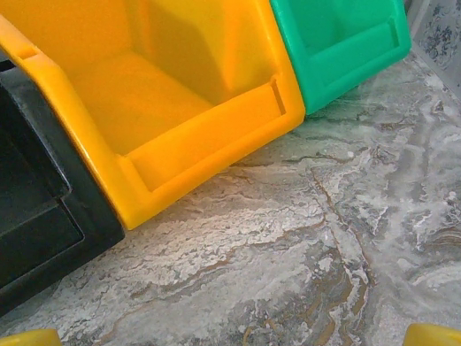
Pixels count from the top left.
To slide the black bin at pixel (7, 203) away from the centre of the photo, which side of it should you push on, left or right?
right

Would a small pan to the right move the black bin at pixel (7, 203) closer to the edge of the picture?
yes

